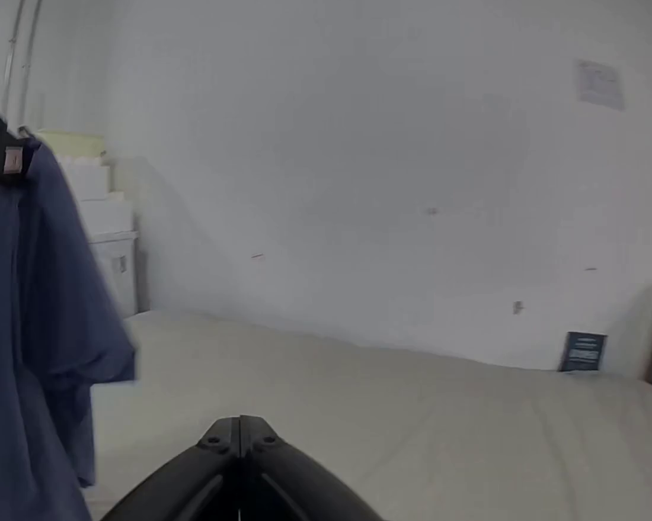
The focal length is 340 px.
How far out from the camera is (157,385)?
0.703 metres

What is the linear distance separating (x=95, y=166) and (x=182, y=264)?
0.605 metres

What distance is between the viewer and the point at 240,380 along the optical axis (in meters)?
0.793

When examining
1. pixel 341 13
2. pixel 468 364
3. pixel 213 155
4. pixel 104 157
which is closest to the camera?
pixel 468 364

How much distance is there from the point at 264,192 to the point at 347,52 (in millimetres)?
637

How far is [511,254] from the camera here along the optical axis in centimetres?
104.8

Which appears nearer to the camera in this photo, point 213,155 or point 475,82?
point 475,82

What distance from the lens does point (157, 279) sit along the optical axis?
4.877ft

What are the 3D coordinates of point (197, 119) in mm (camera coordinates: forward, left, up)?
(1339, 540, 642)

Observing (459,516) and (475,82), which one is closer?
(459,516)

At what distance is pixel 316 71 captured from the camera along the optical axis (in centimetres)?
117.0

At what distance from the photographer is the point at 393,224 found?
3.799 feet

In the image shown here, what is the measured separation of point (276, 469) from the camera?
7.4 centimetres

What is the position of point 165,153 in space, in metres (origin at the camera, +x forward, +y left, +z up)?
(1.405, 0.727, 0.523)

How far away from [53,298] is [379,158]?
1108 millimetres

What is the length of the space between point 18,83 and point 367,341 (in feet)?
7.795

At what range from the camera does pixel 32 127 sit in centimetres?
138.8

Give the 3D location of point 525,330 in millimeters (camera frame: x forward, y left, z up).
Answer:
(1048, -706, -219)

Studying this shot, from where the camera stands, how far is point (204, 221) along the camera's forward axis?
137.7cm

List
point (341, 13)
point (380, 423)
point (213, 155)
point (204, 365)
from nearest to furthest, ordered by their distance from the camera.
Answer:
point (380, 423) < point (204, 365) < point (341, 13) < point (213, 155)

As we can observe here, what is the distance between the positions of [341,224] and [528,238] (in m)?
0.659

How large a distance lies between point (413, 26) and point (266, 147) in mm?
742

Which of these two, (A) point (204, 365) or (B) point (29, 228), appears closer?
(B) point (29, 228)
